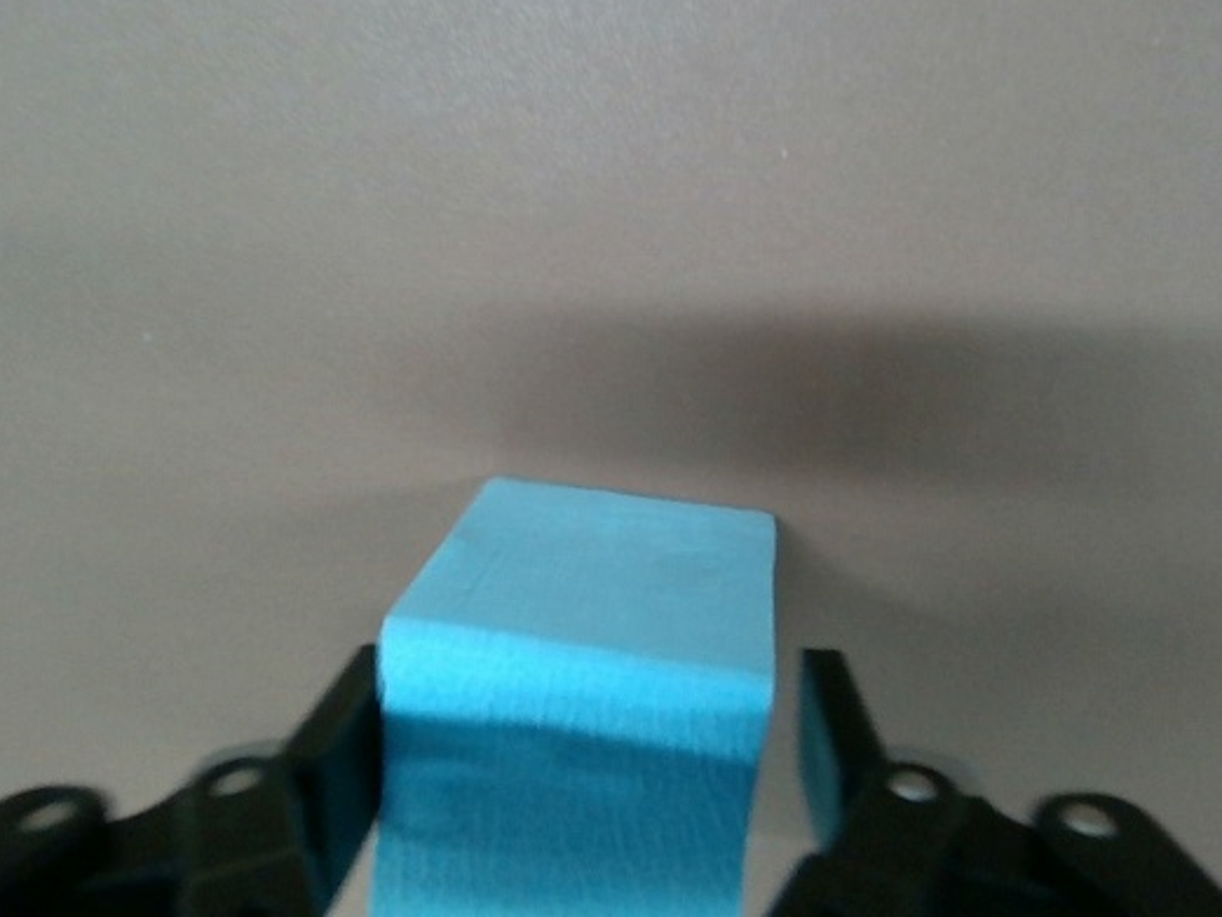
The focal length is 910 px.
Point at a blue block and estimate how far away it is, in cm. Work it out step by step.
Location: (575, 653)
Edge pixels: (384, 696), (771, 706)
Span in the image = √((771 − 384)² + (706 − 696)²) = 387 px
Physical span ≈ 5.7 cm
Distance from the camera = focal length × physical span / span in the image = 910 × 5.7 / 387 = 13.4 cm
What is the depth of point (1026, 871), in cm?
10.2
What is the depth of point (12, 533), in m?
0.20
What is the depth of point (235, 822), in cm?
10.4
